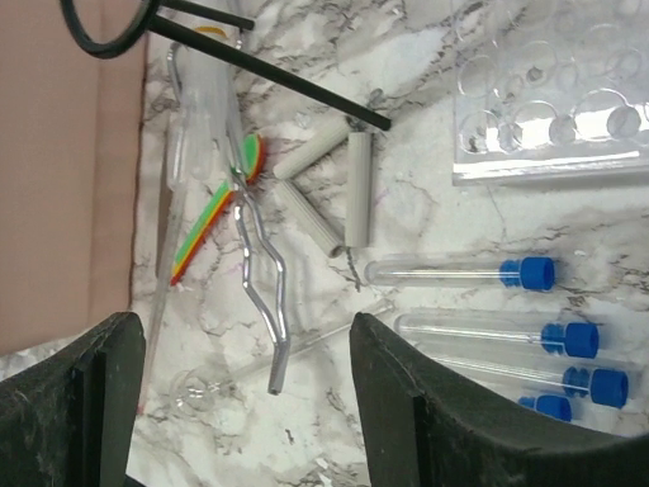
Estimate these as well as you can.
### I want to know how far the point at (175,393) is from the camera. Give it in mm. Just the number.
404

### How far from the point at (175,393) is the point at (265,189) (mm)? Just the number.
185

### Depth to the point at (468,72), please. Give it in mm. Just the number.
235

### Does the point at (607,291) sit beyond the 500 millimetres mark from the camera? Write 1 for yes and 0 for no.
0

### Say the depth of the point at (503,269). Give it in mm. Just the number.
225

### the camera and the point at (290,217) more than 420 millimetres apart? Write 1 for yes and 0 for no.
0

